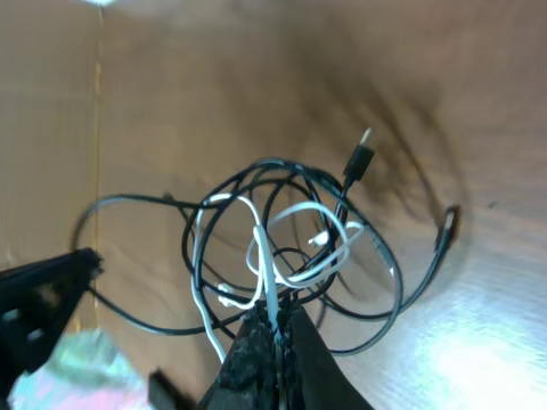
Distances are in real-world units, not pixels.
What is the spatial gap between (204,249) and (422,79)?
1.272ft

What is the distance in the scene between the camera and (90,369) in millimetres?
1009

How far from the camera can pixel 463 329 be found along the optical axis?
0.303 meters

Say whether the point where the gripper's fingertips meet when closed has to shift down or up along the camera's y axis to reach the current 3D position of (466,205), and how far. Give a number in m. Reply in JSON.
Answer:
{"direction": "up", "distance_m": 0.034}

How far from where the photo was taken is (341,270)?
38.7 cm

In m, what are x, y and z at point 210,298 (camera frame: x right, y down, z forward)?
(-0.097, 0.145, 0.567)

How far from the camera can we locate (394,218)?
341mm

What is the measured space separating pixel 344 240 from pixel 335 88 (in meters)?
0.156

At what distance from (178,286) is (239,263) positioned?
0.184 m

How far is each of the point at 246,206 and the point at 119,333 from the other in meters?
0.568

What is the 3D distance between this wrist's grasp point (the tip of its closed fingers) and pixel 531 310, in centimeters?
25.8

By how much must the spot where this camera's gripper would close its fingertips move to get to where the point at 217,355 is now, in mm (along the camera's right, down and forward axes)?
(-84, 196, 467)

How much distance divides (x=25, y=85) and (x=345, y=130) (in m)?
0.746

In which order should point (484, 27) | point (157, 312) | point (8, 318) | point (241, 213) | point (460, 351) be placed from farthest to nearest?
point (157, 312), point (241, 213), point (460, 351), point (484, 27), point (8, 318)

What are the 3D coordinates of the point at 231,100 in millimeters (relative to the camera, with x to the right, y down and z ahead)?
(-57, -143, 505)

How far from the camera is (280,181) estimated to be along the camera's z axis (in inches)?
17.35

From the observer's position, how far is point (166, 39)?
0.625m

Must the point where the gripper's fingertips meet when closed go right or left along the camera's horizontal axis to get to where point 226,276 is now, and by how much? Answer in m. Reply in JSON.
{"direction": "left", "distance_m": 0.066}

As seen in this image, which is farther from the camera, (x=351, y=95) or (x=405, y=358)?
(x=351, y=95)

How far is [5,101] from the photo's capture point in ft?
2.474

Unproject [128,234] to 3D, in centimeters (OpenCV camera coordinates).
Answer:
(-31.1, 6.2, 78.5)

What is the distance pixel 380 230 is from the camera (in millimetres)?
352

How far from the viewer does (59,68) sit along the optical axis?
809mm

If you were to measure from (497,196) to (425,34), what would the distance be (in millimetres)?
146

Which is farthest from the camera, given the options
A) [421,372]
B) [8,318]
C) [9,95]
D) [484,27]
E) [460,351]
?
[9,95]

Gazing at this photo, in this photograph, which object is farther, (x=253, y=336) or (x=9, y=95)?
(x=9, y=95)

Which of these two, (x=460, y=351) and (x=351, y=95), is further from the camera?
(x=351, y=95)
